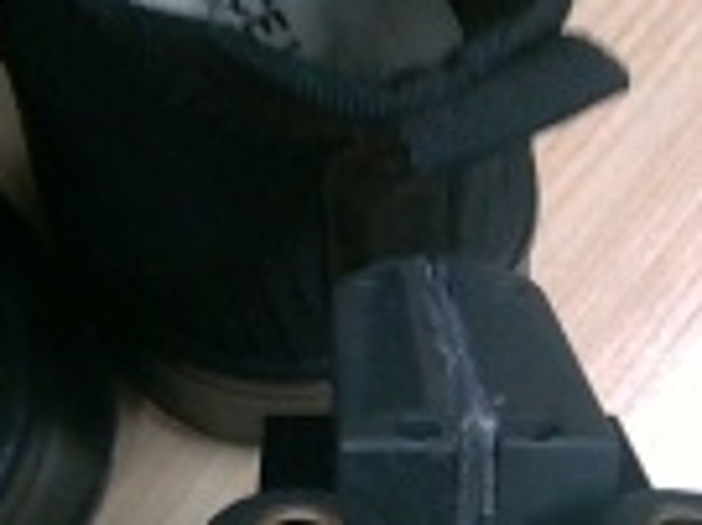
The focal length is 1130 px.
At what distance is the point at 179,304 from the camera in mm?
172

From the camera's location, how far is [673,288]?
0.22 m

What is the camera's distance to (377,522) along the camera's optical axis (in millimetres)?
75

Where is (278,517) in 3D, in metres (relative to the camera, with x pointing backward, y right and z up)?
(-0.075, -0.005, -0.017)

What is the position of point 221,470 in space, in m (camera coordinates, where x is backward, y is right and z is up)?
(-0.205, -0.024, -0.038)

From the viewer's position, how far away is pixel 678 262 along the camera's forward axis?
0.733 feet

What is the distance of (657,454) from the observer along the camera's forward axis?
21.1cm

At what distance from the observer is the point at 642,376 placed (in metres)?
0.22

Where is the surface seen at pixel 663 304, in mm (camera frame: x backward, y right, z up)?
(-221, 60, -8)

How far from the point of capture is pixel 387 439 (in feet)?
0.26

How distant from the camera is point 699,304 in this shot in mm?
221

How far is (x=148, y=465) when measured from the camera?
0.20 metres
